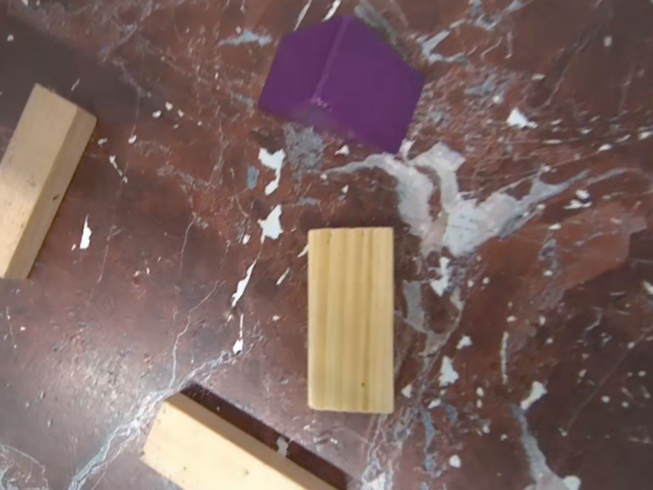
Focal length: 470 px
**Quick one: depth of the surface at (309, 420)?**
It's roughly 0.180 metres from the lens.

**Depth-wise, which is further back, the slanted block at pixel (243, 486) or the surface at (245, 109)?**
The surface at (245, 109) is further away.

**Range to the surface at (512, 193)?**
It's roughly 0.180 metres from the lens.

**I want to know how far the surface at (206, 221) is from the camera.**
I'd estimate 0.189 metres.

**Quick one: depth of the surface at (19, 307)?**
That's 0.193 metres.

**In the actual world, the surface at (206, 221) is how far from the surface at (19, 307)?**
I'd say 0.096 metres.

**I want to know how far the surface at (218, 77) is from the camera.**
Approximately 0.194 metres.

